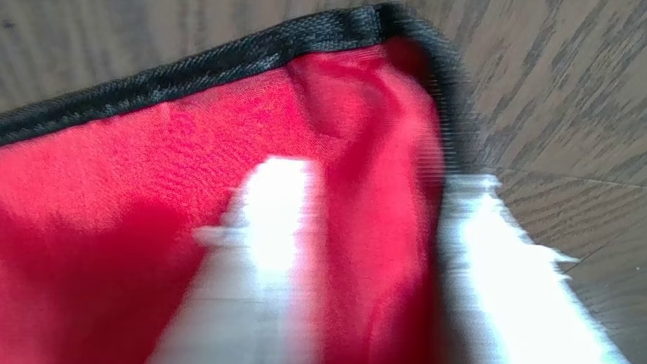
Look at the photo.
how far away is the red-lined lid @ (87, 232) from the camera in this shot
(in mm) Reply in plain English.
Answer: In this image, the depth of the red-lined lid @ (87, 232) is roughly 159 millimetres.
Which is further into the scene, pixel (94, 188) or pixel (643, 48)? Reply in plain English.
Answer: Of pixel (94, 188) and pixel (643, 48), the one farther from the camera is pixel (94, 188).
Work out how far pixel (128, 46) is from the camera's viewpoint. (in mm) Reply in plain English.
Answer: The range from the camera to pixel (128, 46) is 146 millimetres.
What distance is pixel (430, 0) from the camera at (mm)? Reply in plain English.
Answer: The camera sees pixel (430, 0) at a depth of 126 millimetres.
Looking at this photo, what's the depth of pixel (569, 129) (mm)? Reply in plain English.
Answer: From the viewpoint of this photo, pixel (569, 129) is 157 millimetres away.
how far away is pixel (22, 237) from the camera in this shot
(in mm) Reply in plain English.
Answer: From the viewpoint of this photo, pixel (22, 237) is 161 millimetres away.
